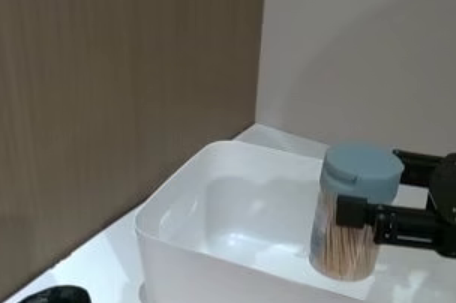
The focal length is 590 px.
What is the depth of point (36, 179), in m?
0.565
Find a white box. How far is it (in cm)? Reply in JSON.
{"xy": [234, 287], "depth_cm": 47.4}
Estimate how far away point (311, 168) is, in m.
0.616
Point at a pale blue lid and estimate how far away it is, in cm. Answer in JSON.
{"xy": [357, 170], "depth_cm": 35.9}
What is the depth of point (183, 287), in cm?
50.0
